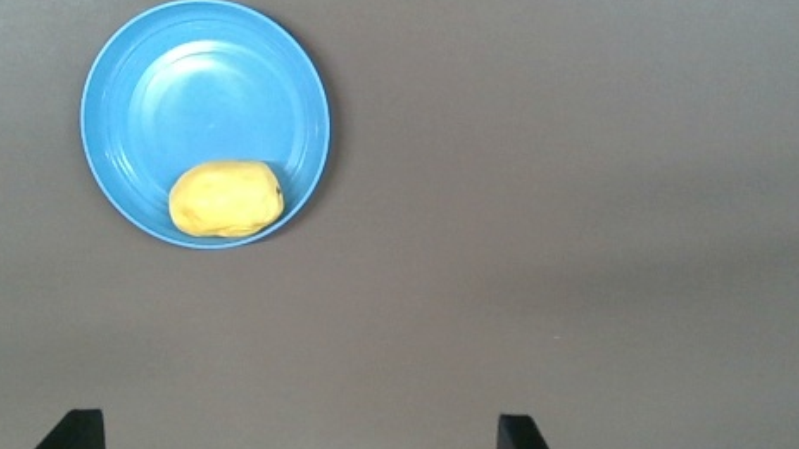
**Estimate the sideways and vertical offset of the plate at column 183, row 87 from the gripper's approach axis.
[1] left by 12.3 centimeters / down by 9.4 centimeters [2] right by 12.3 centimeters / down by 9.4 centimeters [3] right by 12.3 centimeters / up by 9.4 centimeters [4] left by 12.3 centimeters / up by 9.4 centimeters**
4

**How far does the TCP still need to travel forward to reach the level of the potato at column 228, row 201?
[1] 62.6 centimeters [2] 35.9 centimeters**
2

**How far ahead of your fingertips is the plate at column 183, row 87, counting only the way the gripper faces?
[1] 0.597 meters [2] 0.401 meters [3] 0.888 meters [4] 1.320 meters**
2

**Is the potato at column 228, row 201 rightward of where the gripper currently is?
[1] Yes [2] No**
2

